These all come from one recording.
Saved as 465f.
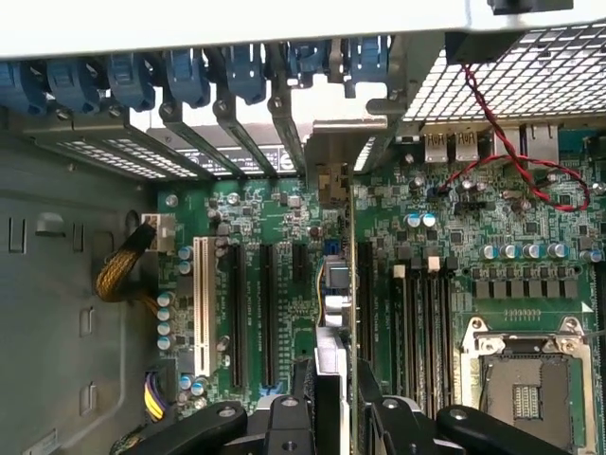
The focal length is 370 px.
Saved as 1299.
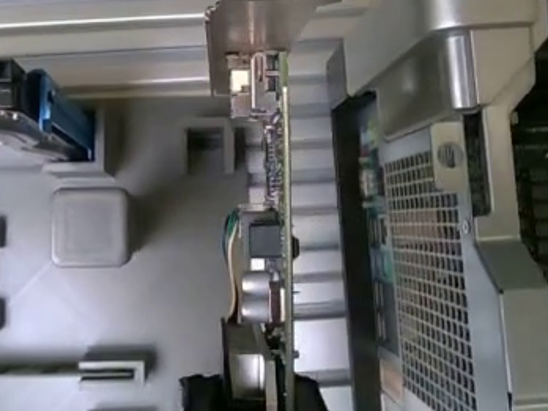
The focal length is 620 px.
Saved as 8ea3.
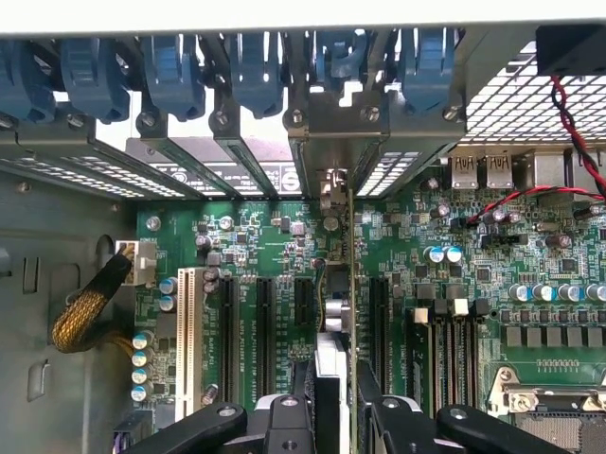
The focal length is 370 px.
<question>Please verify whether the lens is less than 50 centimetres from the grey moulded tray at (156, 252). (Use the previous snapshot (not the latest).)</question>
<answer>Yes.</answer>
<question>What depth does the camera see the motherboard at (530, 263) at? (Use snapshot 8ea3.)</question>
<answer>20.2 centimetres.</answer>
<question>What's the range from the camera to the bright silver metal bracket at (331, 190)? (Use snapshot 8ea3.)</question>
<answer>15.7 centimetres.</answer>
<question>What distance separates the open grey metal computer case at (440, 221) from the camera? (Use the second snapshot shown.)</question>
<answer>25.6 centimetres.</answer>
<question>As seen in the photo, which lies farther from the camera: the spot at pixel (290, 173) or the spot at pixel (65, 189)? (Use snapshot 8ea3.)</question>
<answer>The spot at pixel (290, 173).</answer>
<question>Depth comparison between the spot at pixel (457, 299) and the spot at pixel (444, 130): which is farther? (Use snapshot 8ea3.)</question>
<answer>The spot at pixel (457, 299).</answer>
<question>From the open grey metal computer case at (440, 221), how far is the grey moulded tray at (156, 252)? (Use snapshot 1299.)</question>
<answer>17.2 centimetres.</answer>
